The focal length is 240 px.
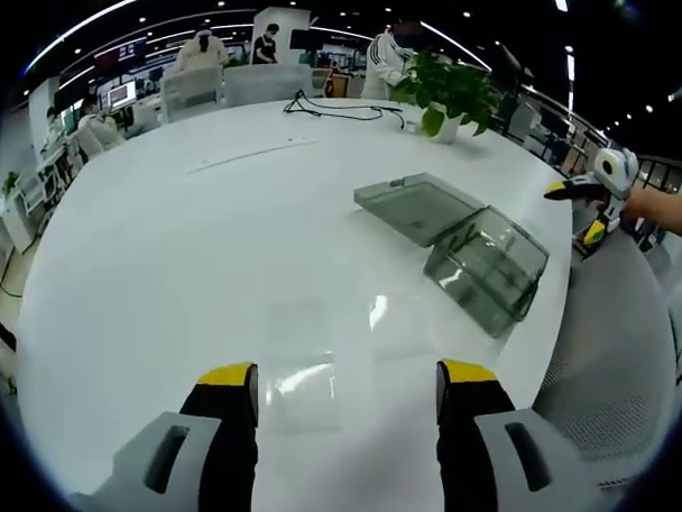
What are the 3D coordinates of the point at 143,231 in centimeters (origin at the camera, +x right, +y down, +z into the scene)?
(-26.7, -3.4, 23.4)

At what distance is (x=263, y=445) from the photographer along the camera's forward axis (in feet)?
0.373

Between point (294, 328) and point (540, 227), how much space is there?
51.7 cm

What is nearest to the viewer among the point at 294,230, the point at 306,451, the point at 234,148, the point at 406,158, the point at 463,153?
the point at 306,451

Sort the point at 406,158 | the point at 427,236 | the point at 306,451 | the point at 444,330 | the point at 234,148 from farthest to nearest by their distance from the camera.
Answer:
the point at 406,158, the point at 234,148, the point at 427,236, the point at 444,330, the point at 306,451

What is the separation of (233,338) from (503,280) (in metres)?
0.301

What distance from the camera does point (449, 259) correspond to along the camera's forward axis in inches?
7.93

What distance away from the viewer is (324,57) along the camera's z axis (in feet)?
11.850

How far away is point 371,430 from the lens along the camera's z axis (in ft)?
0.427

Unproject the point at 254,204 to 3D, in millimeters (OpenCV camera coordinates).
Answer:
(-114, -67, 291)

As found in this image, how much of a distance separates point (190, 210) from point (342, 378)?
0.282 metres

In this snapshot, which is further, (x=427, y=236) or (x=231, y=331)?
(x=427, y=236)

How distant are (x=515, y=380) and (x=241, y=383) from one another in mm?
229

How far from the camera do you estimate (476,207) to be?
0.983 feet

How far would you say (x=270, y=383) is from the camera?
5.80 inches

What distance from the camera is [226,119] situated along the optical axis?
620mm

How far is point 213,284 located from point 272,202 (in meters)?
0.141

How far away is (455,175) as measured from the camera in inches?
17.86

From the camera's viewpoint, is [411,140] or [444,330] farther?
[411,140]

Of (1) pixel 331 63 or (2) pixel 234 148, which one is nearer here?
(2) pixel 234 148

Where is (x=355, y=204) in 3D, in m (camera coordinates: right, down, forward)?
(0.019, -0.069, 0.314)

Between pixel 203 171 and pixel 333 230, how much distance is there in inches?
10.97

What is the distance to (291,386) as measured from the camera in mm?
148
